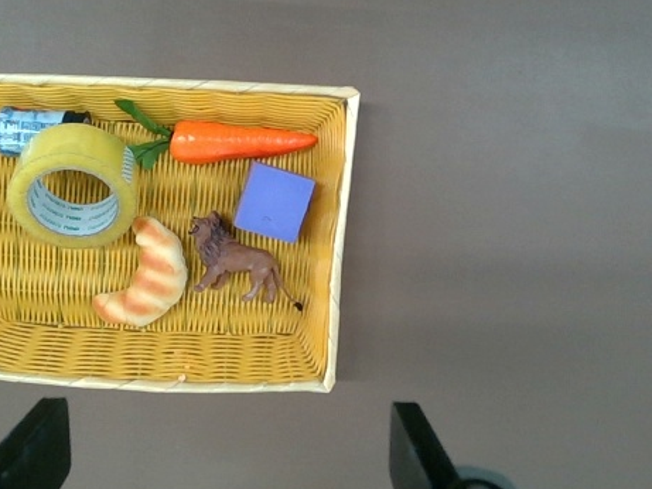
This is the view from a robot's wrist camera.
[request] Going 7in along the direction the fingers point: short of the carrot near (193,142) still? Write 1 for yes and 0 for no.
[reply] 1
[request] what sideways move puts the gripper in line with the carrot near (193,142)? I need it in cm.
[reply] 6.0cm to the left
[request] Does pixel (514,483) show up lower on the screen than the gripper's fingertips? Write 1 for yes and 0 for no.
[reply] 1
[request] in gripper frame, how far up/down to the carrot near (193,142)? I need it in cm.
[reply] 8.8cm up
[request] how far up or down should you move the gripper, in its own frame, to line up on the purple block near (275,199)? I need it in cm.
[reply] 3.4cm up
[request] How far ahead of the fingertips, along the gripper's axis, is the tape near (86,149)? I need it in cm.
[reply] roughly 32.3cm
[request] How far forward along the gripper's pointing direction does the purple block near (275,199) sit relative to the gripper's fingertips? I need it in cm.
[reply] roughly 34.8cm
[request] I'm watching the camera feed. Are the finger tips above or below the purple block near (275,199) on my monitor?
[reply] below
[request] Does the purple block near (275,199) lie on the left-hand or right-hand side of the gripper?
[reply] right
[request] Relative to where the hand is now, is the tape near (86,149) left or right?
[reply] left
